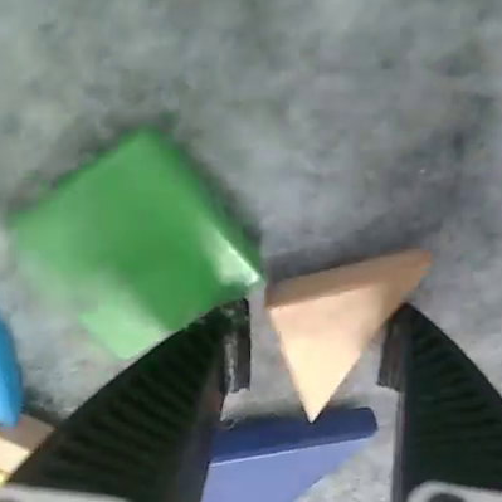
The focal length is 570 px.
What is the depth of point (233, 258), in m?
0.105
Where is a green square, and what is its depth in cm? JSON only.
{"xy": [135, 242], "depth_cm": 10.3}
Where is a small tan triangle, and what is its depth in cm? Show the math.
Location: (332, 317)
Endpoints: (294, 278), (372, 338)
Size in the image = √((372 - 294)² + (338 - 278)²) = 98 px
True size ≈ 2.0 cm
Depth = focal length · true size / size in the image = 570 · 2.0 / 98 = 11.6 cm
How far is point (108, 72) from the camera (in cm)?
9.6
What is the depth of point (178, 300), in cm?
10.9
